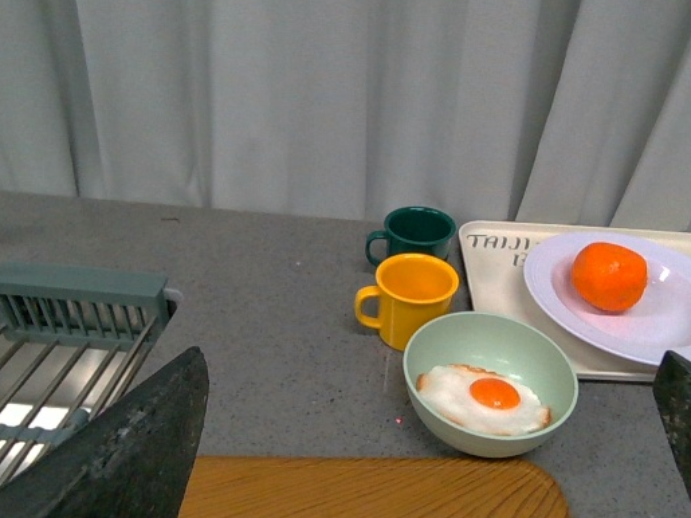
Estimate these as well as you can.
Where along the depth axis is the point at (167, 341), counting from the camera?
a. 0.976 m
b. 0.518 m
b
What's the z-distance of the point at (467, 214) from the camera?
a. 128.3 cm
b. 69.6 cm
b
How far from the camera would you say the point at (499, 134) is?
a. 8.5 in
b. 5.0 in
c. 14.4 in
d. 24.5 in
d
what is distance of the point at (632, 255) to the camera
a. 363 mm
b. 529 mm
b
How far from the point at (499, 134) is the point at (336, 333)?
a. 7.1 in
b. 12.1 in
b
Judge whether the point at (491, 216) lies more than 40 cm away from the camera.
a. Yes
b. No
a
